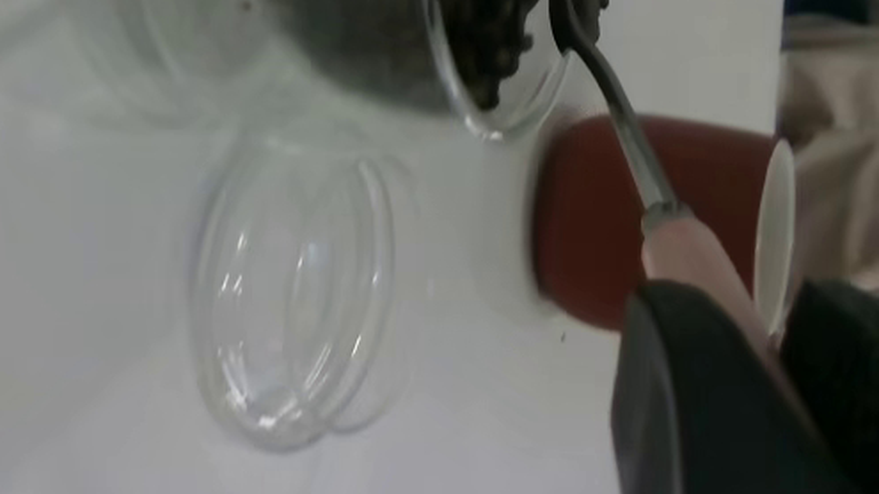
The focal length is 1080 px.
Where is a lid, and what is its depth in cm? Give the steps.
Location: (308, 295)
Edges: (288, 449), (324, 151)
Size in pixels = √((324 - 288)² + (449 - 151)²) = 300 px
True size ≈ 8.5 cm
Depth = focal length × true size / size in pixels = 1080 × 8.5 / 300 = 30.6 cm
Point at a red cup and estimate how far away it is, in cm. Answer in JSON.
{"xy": [734, 176], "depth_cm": 40.9}
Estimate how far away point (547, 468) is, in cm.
49.4
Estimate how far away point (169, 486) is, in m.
0.266
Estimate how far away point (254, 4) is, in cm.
26.4
